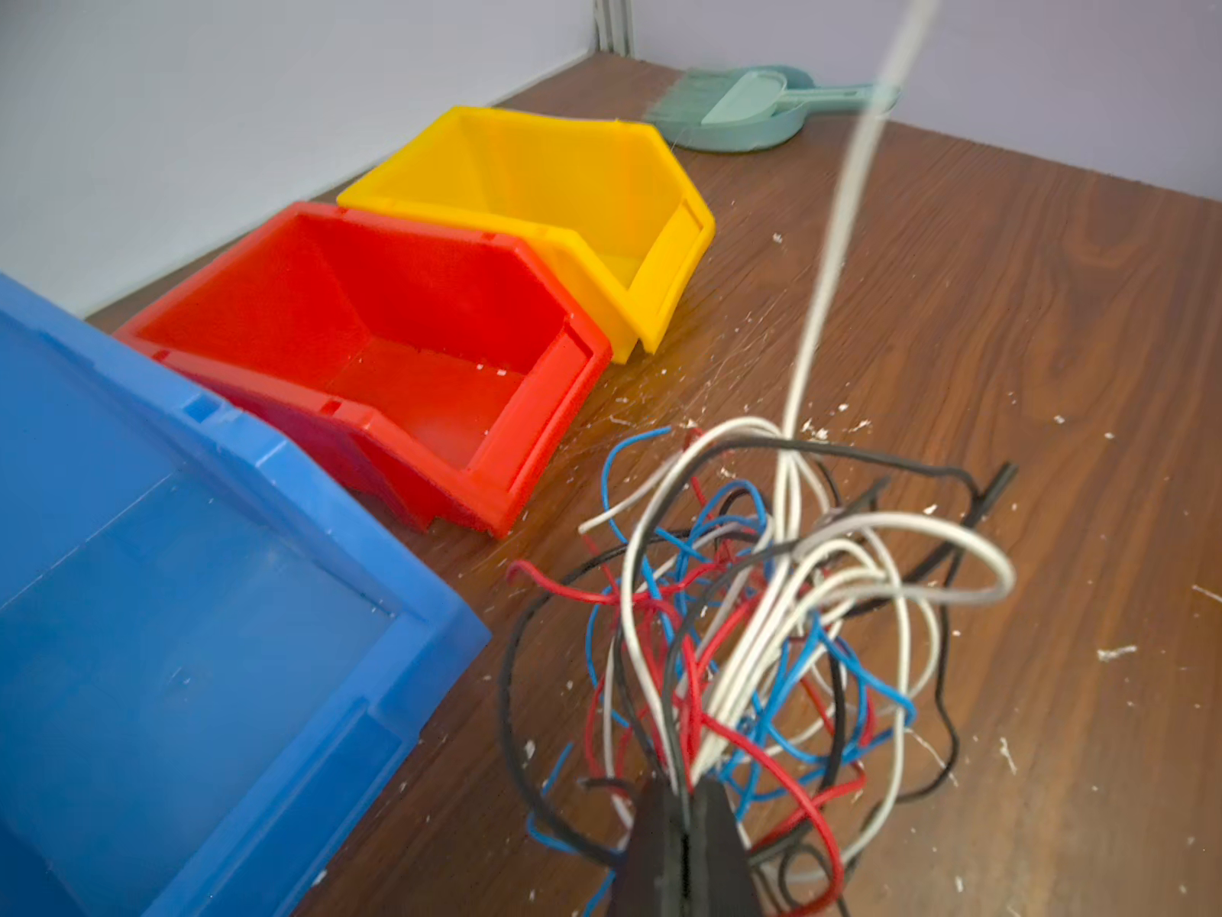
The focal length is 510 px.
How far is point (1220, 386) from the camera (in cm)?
29.0
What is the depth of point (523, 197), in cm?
37.3
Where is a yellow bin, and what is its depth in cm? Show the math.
Pixel: (588, 189)
Endpoints: (429, 127), (690, 275)
Size in the image = √((690 - 429)² + (275 - 127)²) = 300 px
Physical size ≈ 18.9 cm
Distance = focal length · physical size / size in the image = 510 · 18.9 / 300 = 32.1 cm
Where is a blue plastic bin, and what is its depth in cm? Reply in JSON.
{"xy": [206, 657], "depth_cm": 22.5}
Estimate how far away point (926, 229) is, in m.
0.388
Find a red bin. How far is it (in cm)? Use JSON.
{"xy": [399, 338], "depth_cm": 33.0}
